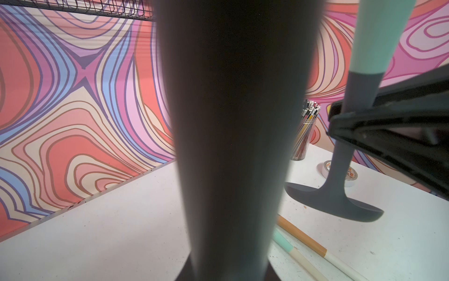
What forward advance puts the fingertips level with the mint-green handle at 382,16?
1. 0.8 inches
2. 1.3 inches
1
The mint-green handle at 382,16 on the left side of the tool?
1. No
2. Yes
1
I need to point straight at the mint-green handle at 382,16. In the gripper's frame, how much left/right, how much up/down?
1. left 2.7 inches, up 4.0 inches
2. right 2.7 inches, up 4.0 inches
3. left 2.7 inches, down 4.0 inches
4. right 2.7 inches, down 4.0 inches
2
